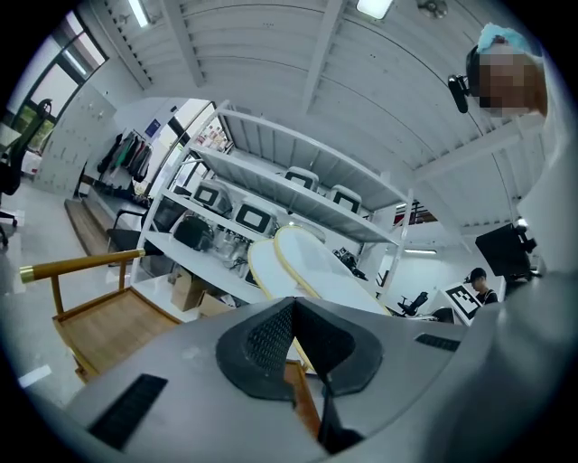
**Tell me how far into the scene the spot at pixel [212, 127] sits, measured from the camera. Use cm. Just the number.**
89.9

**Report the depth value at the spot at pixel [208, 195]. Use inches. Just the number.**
40.9

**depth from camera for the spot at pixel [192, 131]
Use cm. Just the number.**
362.8

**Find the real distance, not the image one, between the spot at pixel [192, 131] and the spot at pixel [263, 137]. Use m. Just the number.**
4.965

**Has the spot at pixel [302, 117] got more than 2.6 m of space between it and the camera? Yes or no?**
No.

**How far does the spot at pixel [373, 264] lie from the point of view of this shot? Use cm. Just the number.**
138.2

